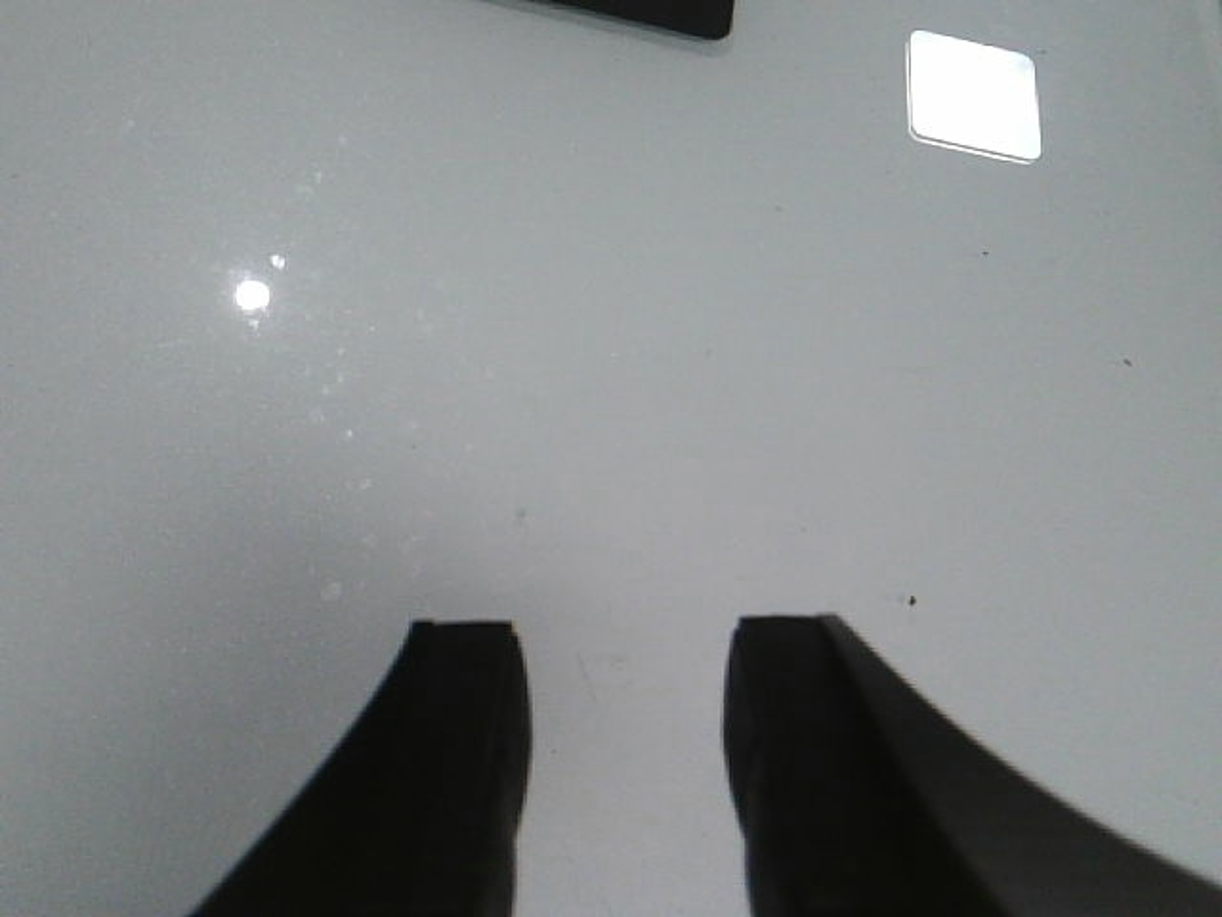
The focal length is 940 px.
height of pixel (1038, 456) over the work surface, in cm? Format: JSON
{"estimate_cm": 0.0}
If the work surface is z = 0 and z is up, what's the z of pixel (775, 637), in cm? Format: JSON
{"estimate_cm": 22.1}
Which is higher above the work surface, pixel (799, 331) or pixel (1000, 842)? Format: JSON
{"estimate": "pixel (1000, 842)"}
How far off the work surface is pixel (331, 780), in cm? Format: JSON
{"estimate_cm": 23.4}
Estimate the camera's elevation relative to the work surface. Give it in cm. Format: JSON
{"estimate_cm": 32.5}
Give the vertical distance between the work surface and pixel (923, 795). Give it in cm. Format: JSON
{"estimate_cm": 24.9}
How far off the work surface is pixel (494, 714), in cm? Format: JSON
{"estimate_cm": 22.9}
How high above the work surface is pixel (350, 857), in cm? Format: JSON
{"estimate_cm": 24.2}
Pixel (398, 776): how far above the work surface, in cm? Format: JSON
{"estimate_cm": 23.5}
